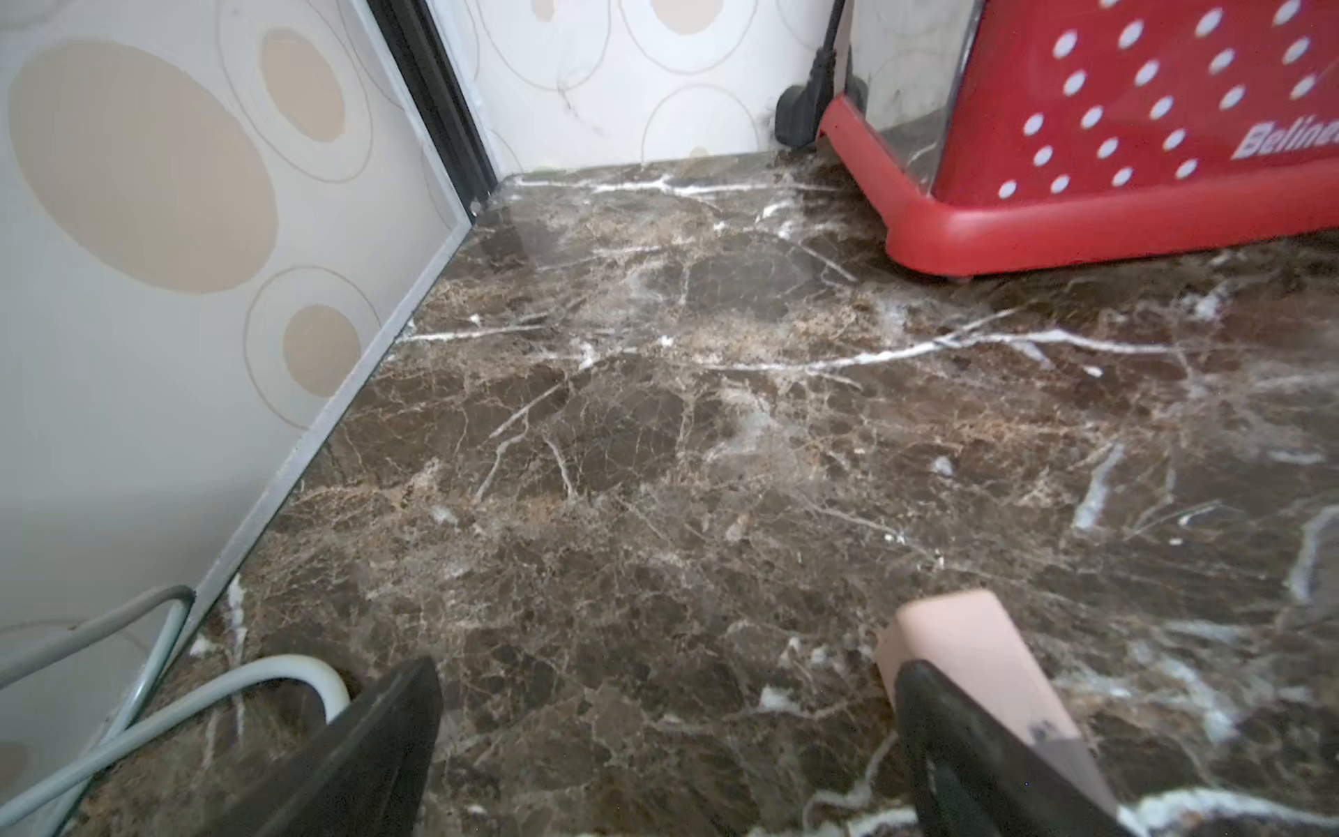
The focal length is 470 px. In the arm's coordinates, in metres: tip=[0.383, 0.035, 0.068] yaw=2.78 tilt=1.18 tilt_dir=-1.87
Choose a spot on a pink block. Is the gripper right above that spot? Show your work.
Pink block: pixel (957, 646)
Going straight down, the gripper lands at: (695, 738)
Error right in the picture: about 0.068 m
Error up in the picture: about 0.010 m
Picture right, in the arm's axes = (cos(yaw), sin(yaw)) = (cos(2.78), sin(2.78)) = (-0.935, 0.354)
Picture up, in the arm's axes = (-sin(yaw), cos(yaw)) = (-0.354, -0.935)
Move = error right * picture right + error up * picture up = 0.068 * (-0.935, 0.354) + 0.010 * (-0.354, -0.935) = (-0.067, 0.015) m
Target = tip + move = (0.383, 0.035) + (-0.067, 0.015) = (0.316, 0.050) m
Length of the move = sqrt((-0.067)^2 + 0.015^2) = 0.069 m
Lined up (within 0.02 m)? 0.069 >= 0.02, so no
